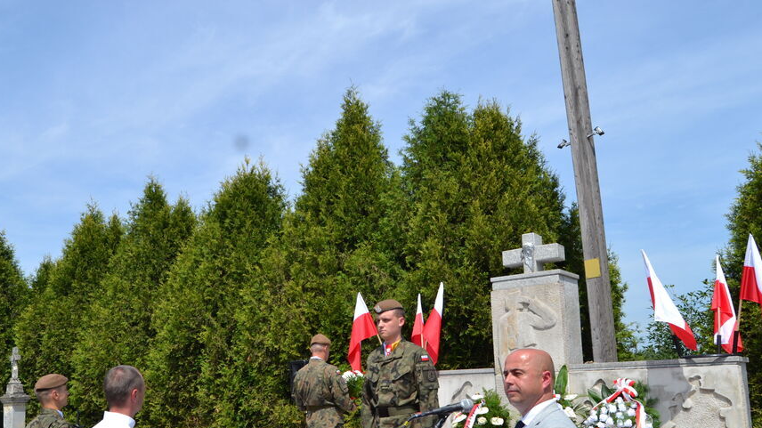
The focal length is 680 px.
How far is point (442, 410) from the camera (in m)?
3.413
